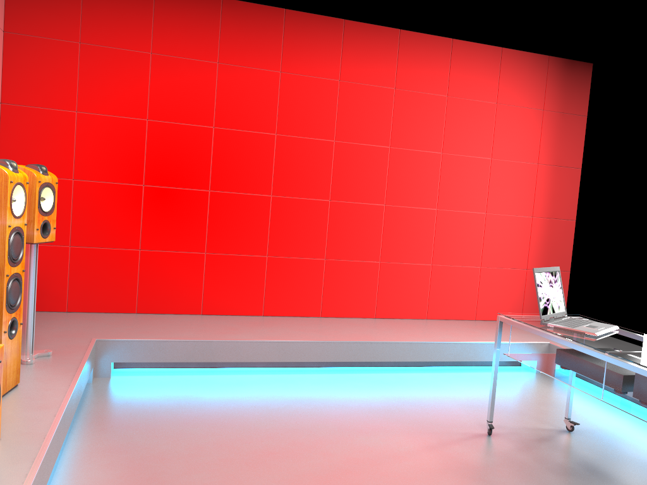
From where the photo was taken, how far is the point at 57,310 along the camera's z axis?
4212 millimetres

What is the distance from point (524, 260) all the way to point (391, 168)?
5.27ft

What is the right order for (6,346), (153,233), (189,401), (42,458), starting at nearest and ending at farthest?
(42,458) < (6,346) < (189,401) < (153,233)

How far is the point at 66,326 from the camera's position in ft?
12.5

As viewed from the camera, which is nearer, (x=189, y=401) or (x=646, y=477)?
(x=646, y=477)

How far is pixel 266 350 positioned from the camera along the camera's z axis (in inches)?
152

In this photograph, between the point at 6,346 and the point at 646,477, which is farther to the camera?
the point at 646,477

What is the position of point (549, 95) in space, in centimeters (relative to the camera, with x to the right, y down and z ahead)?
(211, -137, 522)

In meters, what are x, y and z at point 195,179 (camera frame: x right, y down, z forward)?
(-1.01, -0.49, 4.41)

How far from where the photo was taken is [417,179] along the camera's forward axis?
4.93 meters

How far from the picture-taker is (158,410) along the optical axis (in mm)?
3114

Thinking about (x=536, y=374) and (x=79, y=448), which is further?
(x=536, y=374)

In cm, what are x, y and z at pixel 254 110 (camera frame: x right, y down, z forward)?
(-55, -106, 449)

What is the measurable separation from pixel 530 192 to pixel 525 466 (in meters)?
3.09

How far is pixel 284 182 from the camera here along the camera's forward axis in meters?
4.60

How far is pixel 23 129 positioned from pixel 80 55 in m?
0.68

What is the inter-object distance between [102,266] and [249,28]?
218 centimetres

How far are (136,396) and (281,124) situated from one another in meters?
2.37

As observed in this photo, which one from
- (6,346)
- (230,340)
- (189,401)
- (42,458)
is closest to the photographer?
(42,458)

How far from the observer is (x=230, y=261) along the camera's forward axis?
4540 millimetres

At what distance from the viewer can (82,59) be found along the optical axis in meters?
4.11

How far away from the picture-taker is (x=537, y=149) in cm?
524

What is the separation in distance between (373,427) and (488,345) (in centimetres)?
161
